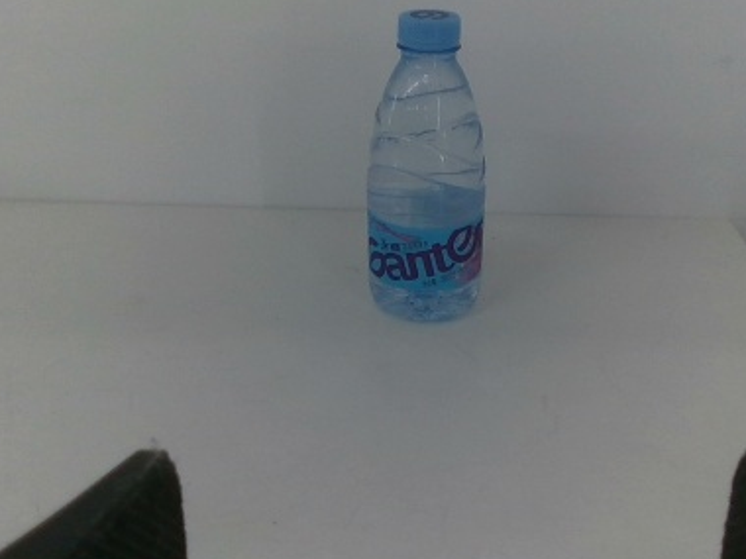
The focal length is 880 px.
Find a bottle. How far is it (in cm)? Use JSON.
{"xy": [428, 163], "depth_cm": 47.3}
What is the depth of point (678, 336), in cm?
50.6
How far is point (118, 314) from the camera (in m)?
0.510
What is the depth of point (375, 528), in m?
0.363
